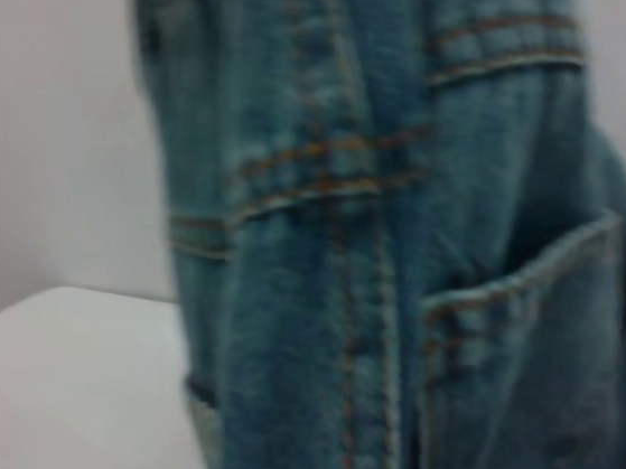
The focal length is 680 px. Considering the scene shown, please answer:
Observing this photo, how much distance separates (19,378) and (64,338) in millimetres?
60

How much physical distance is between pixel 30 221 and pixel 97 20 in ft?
0.721

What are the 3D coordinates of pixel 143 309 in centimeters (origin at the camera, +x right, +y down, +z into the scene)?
(-14.8, 6.6, 59.4)

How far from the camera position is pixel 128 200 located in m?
0.556

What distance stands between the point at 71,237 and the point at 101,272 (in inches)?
1.61

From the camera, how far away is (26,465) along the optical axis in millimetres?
408

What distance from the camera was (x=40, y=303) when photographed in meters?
0.650

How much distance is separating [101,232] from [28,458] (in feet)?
0.725

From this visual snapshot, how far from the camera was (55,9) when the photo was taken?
50.2 centimetres

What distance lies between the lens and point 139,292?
1.962 ft

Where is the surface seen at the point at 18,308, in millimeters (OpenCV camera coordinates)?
(-279, 70, 646)

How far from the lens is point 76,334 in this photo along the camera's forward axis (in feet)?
1.869

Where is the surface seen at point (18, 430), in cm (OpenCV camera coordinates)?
(-19.2, 12.8, 44.6)

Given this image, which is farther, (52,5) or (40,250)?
(40,250)

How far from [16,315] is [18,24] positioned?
26.5 centimetres

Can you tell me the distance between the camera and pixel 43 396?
48.2 cm

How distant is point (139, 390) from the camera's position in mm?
468

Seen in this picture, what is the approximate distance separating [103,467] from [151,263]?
21.3cm

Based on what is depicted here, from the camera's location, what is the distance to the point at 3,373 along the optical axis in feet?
1.728
